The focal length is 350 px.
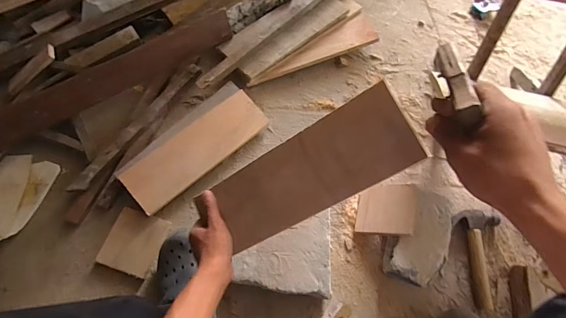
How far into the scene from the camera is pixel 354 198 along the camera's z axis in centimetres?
81.1

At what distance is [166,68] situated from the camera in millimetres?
906

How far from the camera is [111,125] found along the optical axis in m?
0.84

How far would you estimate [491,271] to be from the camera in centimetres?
76.1

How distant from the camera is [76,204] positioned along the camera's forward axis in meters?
0.76

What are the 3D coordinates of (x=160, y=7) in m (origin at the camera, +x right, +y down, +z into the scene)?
(-0.334, -0.411, 0.957)

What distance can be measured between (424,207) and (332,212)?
198mm

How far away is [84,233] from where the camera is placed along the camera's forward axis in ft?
2.45

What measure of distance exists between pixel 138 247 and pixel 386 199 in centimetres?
54.0

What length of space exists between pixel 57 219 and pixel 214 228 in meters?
0.46

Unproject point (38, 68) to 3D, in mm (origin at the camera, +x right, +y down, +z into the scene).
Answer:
(-590, -218, 840)

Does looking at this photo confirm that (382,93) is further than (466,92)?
Yes

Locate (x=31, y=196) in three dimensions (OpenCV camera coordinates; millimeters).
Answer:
(-566, 86, 775)

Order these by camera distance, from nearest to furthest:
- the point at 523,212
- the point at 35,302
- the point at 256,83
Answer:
the point at 523,212
the point at 35,302
the point at 256,83

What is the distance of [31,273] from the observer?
71.1 cm

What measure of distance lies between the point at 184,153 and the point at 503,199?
0.63m

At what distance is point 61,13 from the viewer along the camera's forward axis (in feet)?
3.12

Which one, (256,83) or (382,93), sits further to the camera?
(256,83)

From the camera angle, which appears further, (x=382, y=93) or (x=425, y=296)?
(x=425, y=296)

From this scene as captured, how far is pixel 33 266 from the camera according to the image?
717 millimetres

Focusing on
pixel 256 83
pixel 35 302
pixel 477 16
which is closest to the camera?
pixel 35 302

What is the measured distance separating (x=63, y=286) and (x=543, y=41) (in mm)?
1357

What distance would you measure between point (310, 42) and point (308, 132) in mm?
539
